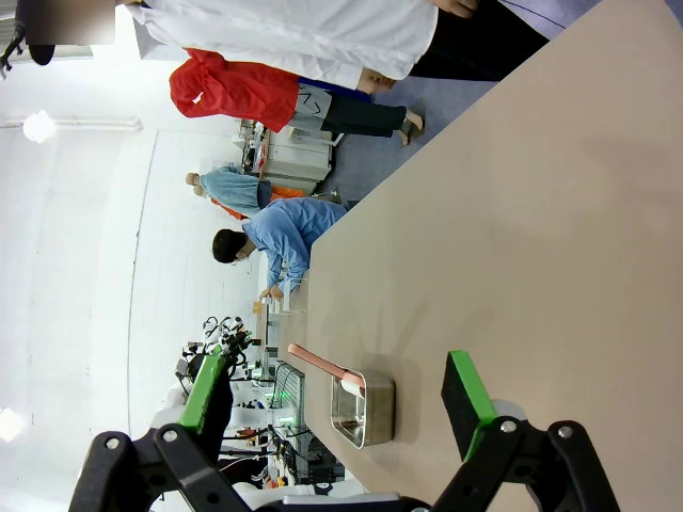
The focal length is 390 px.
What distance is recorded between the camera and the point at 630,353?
230 millimetres

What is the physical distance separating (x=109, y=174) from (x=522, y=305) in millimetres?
4477

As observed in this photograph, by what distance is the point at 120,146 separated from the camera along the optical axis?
149.17 inches

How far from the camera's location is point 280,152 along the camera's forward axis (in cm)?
387.2

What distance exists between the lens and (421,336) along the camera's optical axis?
0.546 metres

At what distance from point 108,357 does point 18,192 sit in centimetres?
218.0

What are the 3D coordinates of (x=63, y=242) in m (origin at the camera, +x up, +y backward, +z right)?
(0.219, -3.424, -3.010)

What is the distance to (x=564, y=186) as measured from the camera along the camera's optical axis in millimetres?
314

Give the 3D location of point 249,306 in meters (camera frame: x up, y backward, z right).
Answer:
(-0.477, -4.142, -1.022)

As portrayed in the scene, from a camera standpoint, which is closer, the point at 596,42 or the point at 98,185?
the point at 596,42

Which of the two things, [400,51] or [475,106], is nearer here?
[475,106]

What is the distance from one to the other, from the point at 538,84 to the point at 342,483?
108.8 centimetres

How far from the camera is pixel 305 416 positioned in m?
1.153

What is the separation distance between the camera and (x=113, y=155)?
3.750m

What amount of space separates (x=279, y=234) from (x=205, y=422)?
2.259m

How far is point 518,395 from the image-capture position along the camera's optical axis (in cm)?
34.4

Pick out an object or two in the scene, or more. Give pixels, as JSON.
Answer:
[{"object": "steel tray", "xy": [363, 410]}]

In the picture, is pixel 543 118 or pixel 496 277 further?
pixel 496 277
